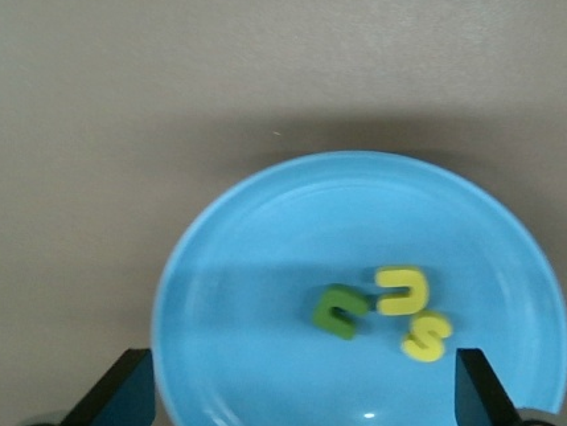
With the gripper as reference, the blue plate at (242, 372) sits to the left.
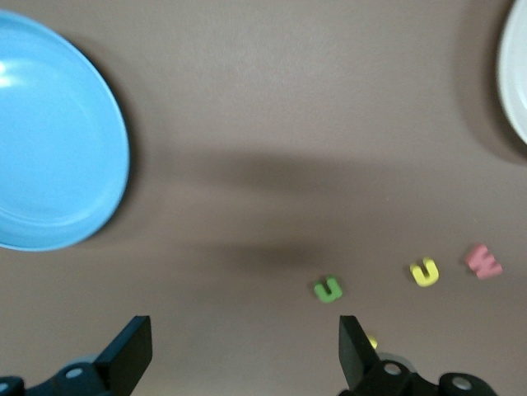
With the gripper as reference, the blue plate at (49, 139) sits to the left.
